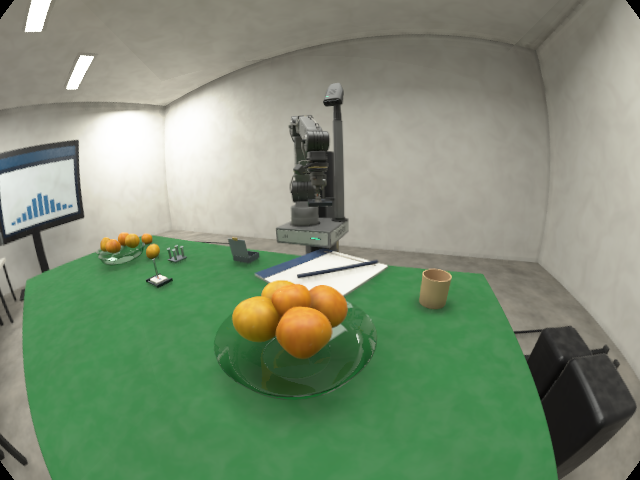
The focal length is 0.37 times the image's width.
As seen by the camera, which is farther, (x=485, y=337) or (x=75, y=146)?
(x=75, y=146)

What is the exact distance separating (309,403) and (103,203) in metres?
5.79

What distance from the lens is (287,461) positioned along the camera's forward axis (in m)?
0.23

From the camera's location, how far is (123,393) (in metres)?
0.29

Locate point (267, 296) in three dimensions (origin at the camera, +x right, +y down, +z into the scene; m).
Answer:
(-0.110, 0.119, 0.474)

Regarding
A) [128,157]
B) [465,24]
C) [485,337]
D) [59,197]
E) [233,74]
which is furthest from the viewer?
[128,157]

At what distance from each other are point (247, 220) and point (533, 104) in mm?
5329

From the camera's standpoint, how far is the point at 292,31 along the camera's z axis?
8.065 feet

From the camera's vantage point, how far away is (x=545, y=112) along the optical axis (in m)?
1.91

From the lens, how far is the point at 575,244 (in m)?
1.59

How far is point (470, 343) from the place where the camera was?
0.45 metres

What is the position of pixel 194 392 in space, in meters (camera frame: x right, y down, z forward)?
(-0.248, 0.301, 0.348)

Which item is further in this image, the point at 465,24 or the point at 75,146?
the point at 75,146

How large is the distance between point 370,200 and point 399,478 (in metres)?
3.38

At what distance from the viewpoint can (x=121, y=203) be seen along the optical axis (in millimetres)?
3979

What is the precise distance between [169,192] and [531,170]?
7548 mm

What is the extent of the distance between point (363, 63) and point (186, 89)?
392.1 centimetres

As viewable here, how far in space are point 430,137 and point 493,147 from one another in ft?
3.12

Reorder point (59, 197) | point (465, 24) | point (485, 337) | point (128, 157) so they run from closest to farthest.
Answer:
point (485, 337)
point (465, 24)
point (59, 197)
point (128, 157)

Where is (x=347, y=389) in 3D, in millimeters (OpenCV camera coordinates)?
(52, 283, 379)

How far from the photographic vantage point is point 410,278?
2.704 ft

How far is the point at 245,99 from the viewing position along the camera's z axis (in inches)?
144.51

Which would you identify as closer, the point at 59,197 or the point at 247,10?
the point at 247,10
